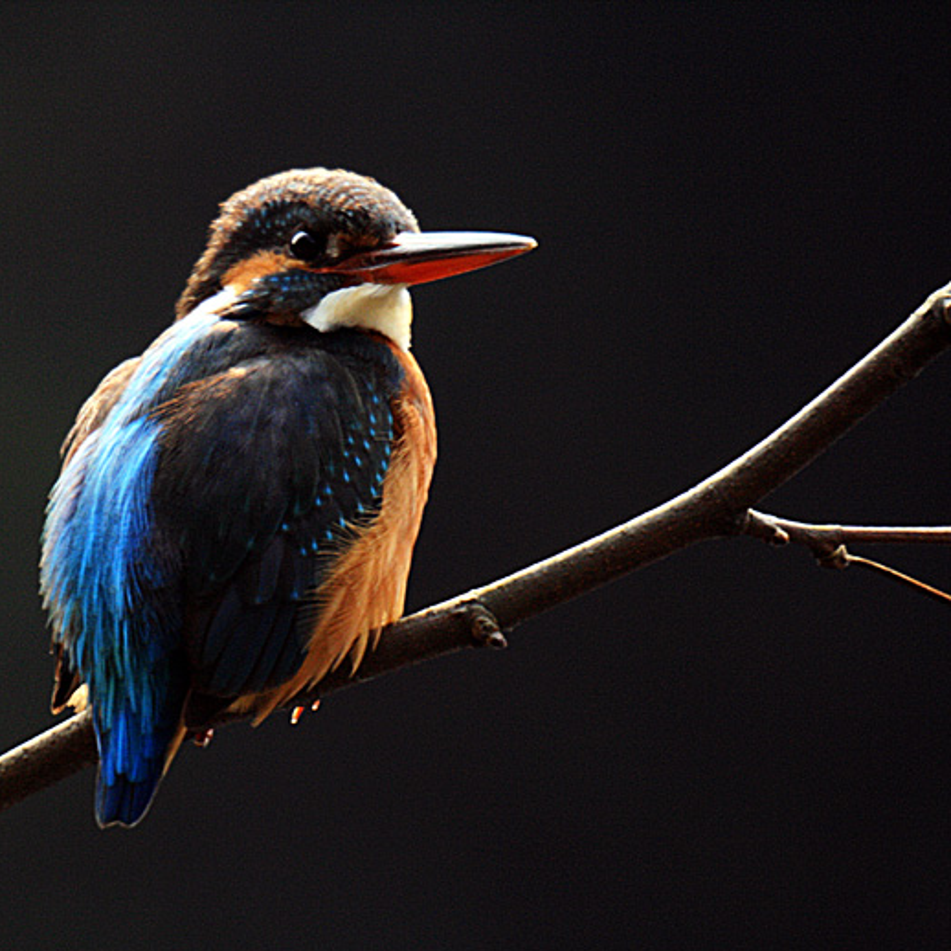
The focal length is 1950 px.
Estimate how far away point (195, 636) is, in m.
0.33
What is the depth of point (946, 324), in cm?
29.2
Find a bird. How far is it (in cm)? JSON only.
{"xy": [250, 478], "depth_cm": 33.5}
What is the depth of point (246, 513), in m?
0.33
